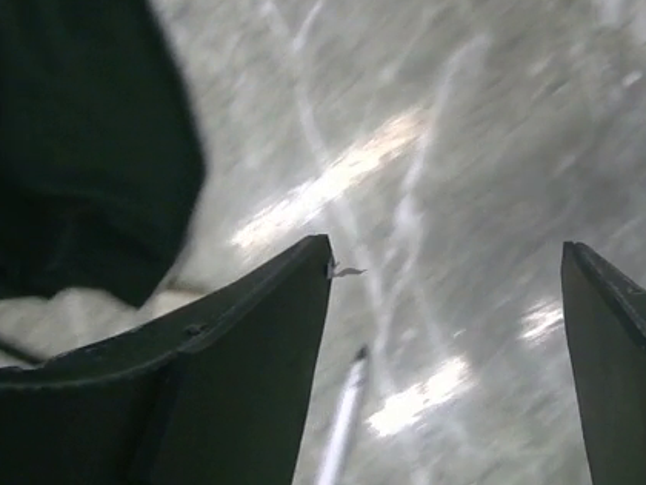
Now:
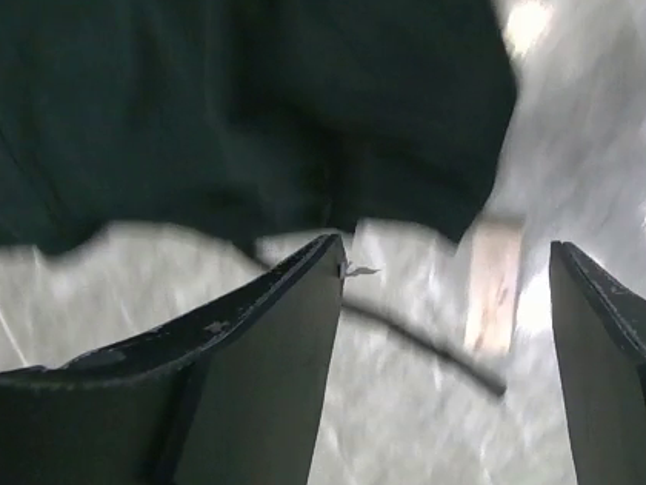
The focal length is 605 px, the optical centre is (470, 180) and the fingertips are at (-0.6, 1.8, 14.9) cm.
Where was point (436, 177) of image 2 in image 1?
[122, 247]
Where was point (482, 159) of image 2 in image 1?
[165, 231]
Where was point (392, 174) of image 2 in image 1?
[82, 243]
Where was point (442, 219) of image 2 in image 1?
[126, 287]
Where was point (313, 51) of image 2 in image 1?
[21, 130]
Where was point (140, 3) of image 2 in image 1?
out of view
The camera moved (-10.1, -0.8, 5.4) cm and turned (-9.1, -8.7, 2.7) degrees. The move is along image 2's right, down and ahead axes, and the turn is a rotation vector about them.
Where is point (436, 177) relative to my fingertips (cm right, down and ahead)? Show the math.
Match in image 1: (122, 247)
Lens distortion: small
Without the rotation = (122, 247) rotated by (9.1, 8.7, -2.7) degrees = (238, 162)
Shift in x = 238 - 436 = -198 px
Pixels from centre = 238 - 470 = -232 px
Depth = (focal length * move right - pixels from centre * move ahead) / shift = (605 * (-10.1) - (-232) * 5.4) / (-198) = (-6110.5 - (-1252.8)) / (-198) = -4857.7 / (-198) = 24.5 cm
Right of the camera = (x - centre x) * depth / focal length = (436 - 470) * 24.5 / 605 = -1.4 cm
Down from the camera = (y - centre y) * depth / focal length = (177 - 180) * 24.5 / 605 = -0.1 cm
From the fingertips = (right, down, depth) - fingertips = (-1.4, -0.1, 24.5) - (-0.6, 1.8, 14.9) = (-0.8, -1.9, 9.6) cm
Between the fingers? no
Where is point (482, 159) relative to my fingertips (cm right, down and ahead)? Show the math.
Match in image 1: (165, 231)
Lens distortion: small
Without the rotation = (165, 231) rotated by (9.1, 8.7, -2.7) degrees = (274, 146)
Shift in x = 274 - 482 = -208 px
Pixels from centre = 274 - 470 = -196 px
Depth = (focal length * move right - pixels from centre * move ahead) / shift = (605 * (-10.1) - (-196) * 5.4) / (-208) = (-6110.5 - (-1058.4)) / (-208) = -5052.1 / (-208) = 24.3 cm
Right of the camera = (x - centre x) * depth / focal length = (482 - 470) * 24.3 / 605 = 0.5 cm
Down from the camera = (y - centre y) * depth / focal length = (159 - 180) * 24.3 / 605 = -0.8 cm
From the fingertips = (right, down, depth) - fingertips = (0.5, -0.8, 24.3) - (-0.6, 1.8, 14.9) = (1.1, -2.6, 9.4) cm
Between the fingers? no
